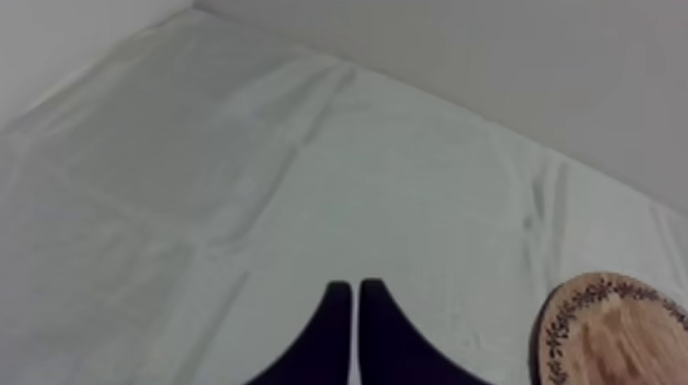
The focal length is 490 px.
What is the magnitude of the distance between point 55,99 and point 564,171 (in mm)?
606

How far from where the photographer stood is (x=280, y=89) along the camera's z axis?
547 mm

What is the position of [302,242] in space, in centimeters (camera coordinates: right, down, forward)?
(-3.2, 3.9, 38.0)

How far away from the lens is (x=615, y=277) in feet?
1.392

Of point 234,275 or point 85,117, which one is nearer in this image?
point 234,275

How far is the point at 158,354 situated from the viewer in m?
0.277

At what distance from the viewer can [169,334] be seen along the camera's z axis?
29.0 cm

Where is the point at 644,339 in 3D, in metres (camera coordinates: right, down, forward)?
(0.277, 0.136, 0.369)

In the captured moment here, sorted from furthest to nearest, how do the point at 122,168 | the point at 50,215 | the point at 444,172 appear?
the point at 444,172
the point at 122,168
the point at 50,215

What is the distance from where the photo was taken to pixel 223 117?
1.577 feet

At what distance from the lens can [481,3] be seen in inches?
21.69

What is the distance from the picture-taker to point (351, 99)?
56.6cm

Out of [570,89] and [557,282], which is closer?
[557,282]

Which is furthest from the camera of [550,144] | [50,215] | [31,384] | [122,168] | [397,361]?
[550,144]

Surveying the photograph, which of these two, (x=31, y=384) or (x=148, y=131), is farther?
(x=148, y=131)

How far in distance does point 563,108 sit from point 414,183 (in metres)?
0.267

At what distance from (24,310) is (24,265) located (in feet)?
0.135

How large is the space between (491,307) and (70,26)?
0.505 meters

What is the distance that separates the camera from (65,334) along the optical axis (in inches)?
10.54

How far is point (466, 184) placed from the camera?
49.7 centimetres

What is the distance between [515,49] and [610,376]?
1.340 feet

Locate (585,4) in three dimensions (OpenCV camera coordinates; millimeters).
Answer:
(297, -230, 509)

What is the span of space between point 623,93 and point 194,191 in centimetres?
52.8
